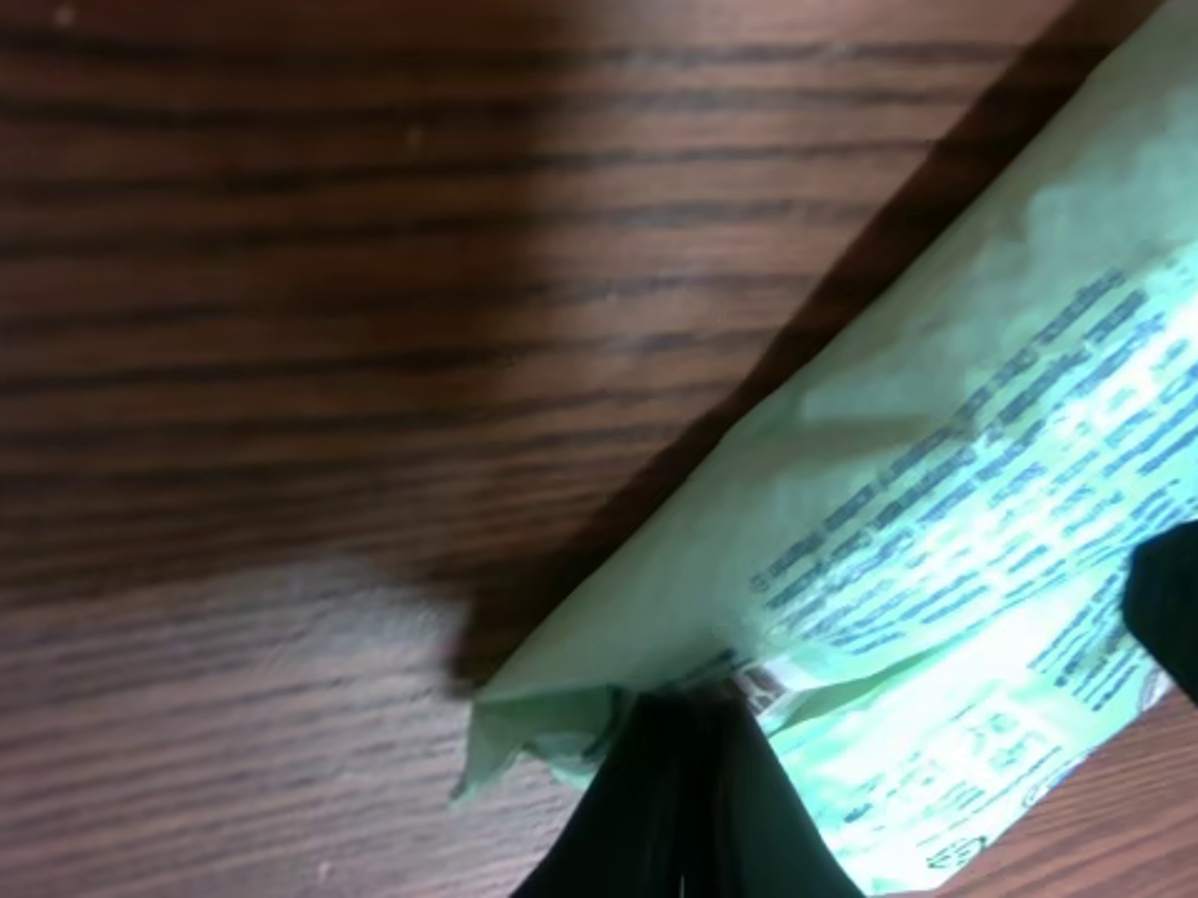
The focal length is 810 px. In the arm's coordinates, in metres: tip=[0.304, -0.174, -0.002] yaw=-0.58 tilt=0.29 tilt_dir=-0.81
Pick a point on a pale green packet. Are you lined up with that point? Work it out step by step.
Pale green packet: pixel (1189, 310)
Going straight down, the gripper lands at: (659, 676)
Offset right in the picture ≈ 0.035 m
Offset up in the picture ≈ 0.055 m
Picture right, in the arm's axes = (cos(yaw), sin(yaw)) = (cos(-0.58), sin(-0.58)) = (0.836, -0.548)
Picture up, in the arm's axes = (-sin(yaw), cos(yaw)) = (0.548, 0.836)
Move = offset right * picture right + offset up * picture up = 0.035 * (0.836, -0.548) + 0.055 * (0.548, 0.836) = (0.059, 0.027) m
Goal = tip + move = (0.304, -0.174) + (0.059, 0.027) = (0.363, -0.147) m
Length of the move = sqrt(0.059^2 + 0.027^2) = 0.065 m
Lined up (within 0.02 m)? 0.065 >= 0.02, so no
